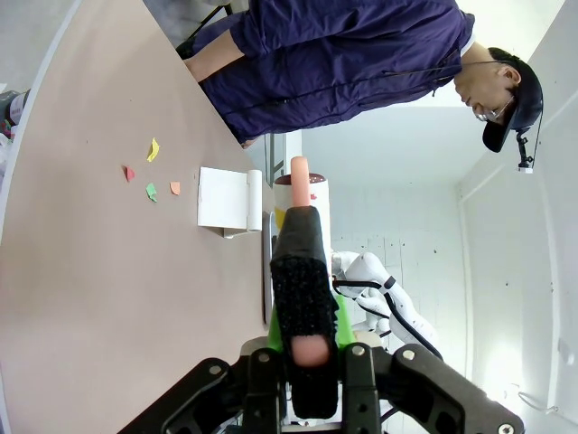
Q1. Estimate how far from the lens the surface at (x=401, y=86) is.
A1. It's about 27.6 inches away.

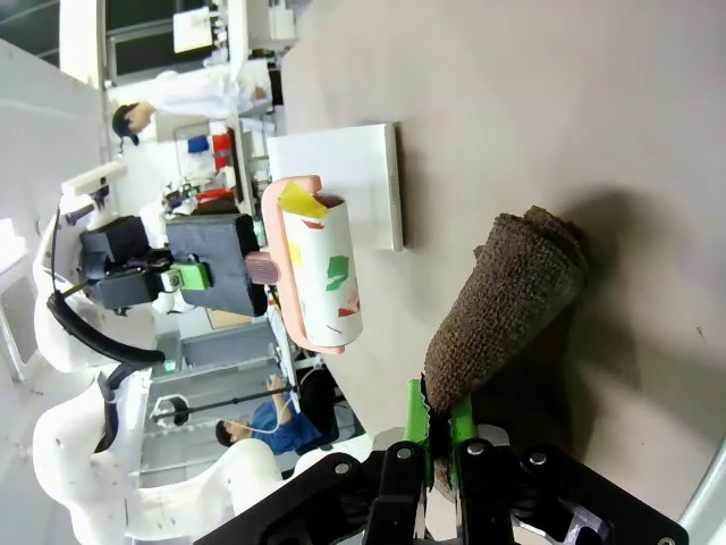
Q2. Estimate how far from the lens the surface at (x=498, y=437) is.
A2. It's about 4.2 inches away.

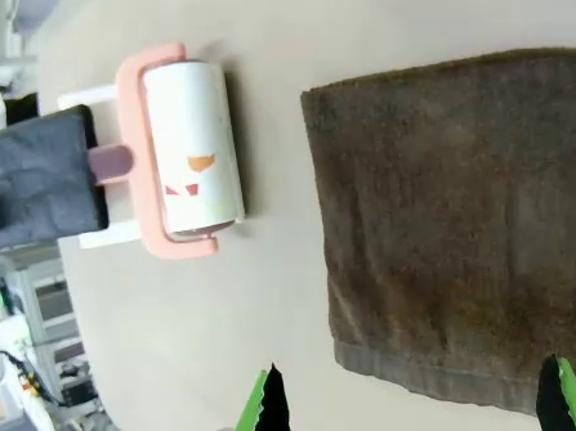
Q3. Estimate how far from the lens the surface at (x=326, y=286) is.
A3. It's about 11.1 inches away.

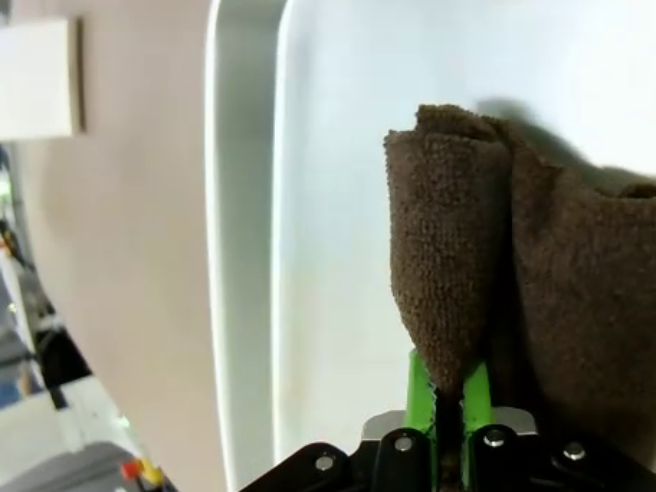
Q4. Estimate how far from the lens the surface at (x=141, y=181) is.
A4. It's about 13.8 inches away.

